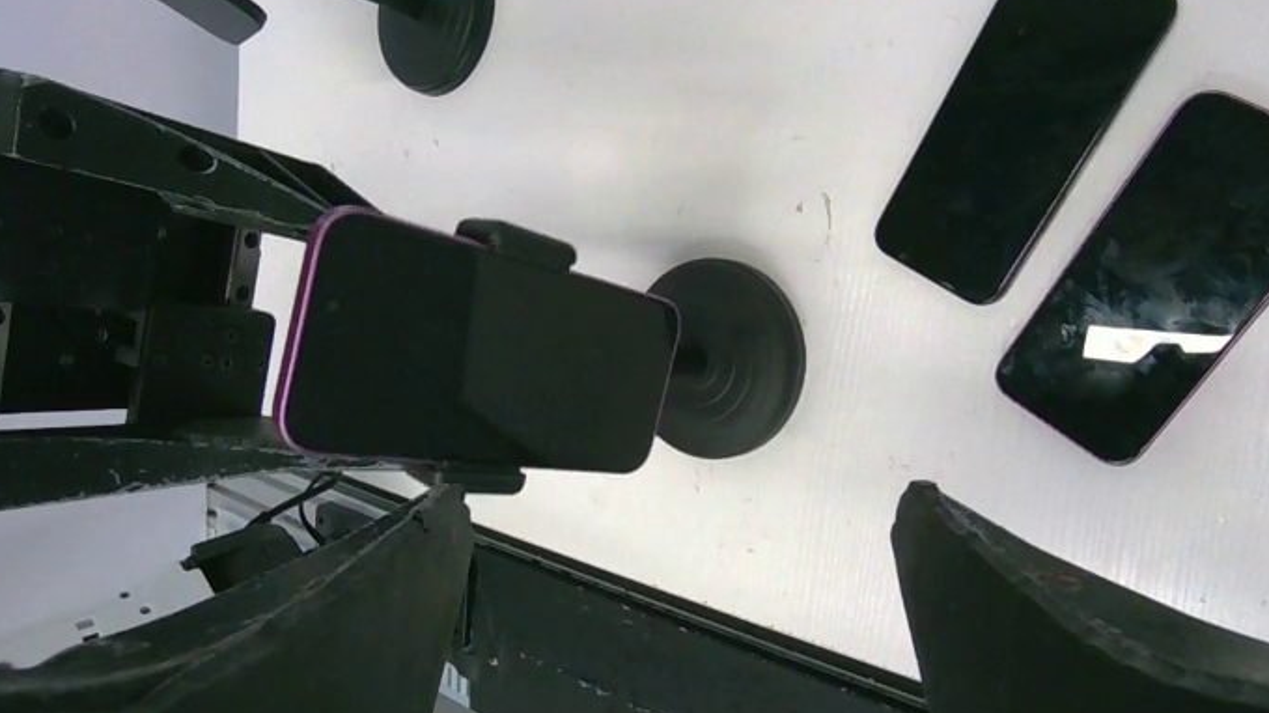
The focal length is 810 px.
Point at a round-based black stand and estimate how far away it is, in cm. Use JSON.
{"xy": [734, 392], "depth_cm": 44.5}
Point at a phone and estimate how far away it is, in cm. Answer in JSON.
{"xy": [1079, 19], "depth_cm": 34.0}
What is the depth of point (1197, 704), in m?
0.062
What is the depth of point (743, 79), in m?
0.441
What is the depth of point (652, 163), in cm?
48.0
